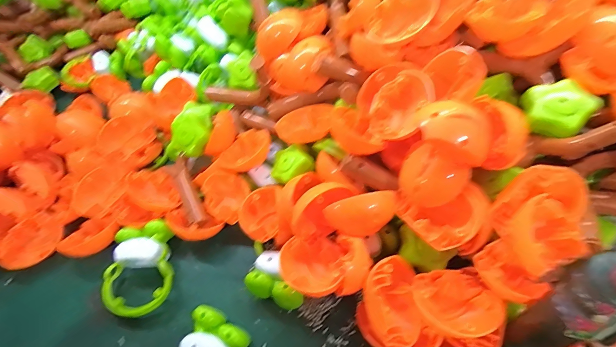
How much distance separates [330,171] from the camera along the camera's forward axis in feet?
1.428

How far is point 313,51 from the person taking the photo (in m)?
0.468

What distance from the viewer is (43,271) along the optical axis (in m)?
0.474

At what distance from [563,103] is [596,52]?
71 mm

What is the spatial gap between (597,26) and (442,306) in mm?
355

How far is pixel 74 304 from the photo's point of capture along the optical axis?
0.450 m

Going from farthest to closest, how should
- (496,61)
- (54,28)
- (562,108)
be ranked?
(54,28)
(496,61)
(562,108)

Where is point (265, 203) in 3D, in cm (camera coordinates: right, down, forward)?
(-6.6, 4.5, 47.0)

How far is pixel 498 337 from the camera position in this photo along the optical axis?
1.080ft

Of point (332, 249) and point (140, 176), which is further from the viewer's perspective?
point (140, 176)

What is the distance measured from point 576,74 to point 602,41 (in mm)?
39

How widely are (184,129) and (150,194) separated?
0.438ft

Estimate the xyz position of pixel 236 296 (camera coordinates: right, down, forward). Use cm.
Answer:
(-10.4, 17.9, 45.1)

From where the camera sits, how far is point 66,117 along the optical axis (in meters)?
0.574

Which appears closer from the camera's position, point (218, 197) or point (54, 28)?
point (218, 197)

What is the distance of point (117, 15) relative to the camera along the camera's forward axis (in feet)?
2.354

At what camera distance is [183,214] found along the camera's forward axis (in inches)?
19.06

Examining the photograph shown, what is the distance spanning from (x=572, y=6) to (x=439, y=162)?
0.729 feet

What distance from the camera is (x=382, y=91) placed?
0.404m

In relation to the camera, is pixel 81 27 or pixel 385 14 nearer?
pixel 385 14

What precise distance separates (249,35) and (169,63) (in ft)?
0.663

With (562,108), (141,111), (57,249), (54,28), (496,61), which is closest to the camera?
(562,108)

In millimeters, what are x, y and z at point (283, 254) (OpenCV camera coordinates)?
(-31, 102, 389)
